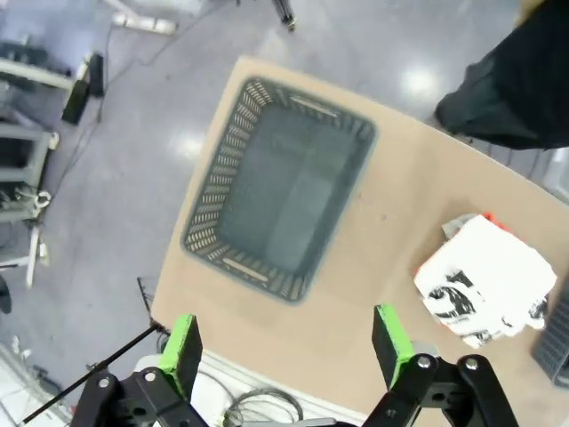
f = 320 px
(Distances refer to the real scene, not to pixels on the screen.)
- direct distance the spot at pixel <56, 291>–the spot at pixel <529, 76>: 261.6 cm.
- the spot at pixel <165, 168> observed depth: 158.8 cm.
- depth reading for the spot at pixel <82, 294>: 177.7 cm.
